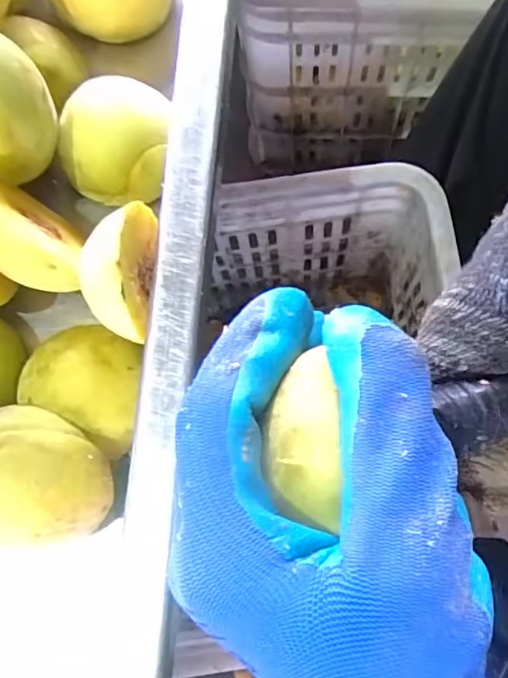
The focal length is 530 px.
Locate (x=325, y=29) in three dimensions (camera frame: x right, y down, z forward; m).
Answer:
(0.068, -0.281, 0.504)

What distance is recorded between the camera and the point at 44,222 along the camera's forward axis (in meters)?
0.259

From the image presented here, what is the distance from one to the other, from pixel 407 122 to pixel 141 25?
1.341 feet

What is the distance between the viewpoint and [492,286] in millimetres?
151

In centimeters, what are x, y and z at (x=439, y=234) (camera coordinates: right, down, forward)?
(14.7, -8.1, 41.0)

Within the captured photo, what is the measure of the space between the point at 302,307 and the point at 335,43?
1.472ft

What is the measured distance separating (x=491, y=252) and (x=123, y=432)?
171 millimetres

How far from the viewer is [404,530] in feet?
0.354

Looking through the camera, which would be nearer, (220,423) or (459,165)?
(220,423)

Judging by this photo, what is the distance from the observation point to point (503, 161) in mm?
413

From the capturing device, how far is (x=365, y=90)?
1.918ft

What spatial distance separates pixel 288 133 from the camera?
65.6cm

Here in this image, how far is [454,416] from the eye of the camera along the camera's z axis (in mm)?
143

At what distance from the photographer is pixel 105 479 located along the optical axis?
23.0 centimetres

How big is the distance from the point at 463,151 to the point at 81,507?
370 mm

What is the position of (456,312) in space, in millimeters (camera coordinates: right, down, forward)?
(62, -8, 156)

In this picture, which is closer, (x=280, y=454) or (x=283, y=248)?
(x=280, y=454)

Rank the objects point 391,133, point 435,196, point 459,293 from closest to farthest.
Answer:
point 459,293 → point 435,196 → point 391,133

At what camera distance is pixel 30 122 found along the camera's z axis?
246 mm

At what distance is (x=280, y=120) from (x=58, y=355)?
1.618 feet

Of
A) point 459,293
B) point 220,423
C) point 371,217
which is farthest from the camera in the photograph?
point 371,217

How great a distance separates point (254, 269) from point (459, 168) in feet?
0.726

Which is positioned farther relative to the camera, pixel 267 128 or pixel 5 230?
pixel 267 128
